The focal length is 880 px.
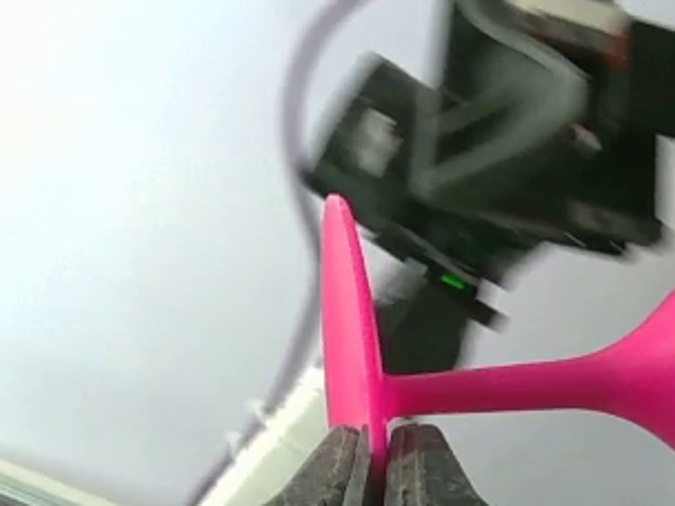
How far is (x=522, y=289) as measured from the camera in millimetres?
781

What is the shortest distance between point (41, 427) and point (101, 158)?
10.86 inches

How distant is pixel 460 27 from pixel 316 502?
0.258 m

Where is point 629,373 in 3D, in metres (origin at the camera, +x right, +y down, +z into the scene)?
(0.053, 0.022, 0.153)

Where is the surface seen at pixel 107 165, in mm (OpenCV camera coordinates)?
(-210, -79, 845)

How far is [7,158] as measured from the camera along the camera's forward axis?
0.863 metres

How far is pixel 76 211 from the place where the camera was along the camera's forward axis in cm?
85.6

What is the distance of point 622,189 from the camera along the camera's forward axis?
342 mm

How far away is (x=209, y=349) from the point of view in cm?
84.8

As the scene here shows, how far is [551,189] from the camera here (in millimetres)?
323

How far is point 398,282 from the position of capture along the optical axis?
1.412ft

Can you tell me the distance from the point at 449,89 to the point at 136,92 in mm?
560

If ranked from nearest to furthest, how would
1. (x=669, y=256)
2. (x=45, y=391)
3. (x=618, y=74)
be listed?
(x=618, y=74), (x=669, y=256), (x=45, y=391)

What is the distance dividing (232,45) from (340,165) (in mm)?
427

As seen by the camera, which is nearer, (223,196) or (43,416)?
(223,196)

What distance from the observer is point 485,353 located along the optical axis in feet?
2.608

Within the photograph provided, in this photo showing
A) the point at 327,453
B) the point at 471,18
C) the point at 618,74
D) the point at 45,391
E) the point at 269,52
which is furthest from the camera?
the point at 45,391

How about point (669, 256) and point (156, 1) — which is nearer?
point (669, 256)

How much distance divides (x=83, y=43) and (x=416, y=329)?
54.4cm

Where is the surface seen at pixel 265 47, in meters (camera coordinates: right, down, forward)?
(-0.062, -0.180, 0.805)

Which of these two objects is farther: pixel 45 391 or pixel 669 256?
pixel 45 391

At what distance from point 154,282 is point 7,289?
0.148 metres

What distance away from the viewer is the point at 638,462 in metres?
0.790
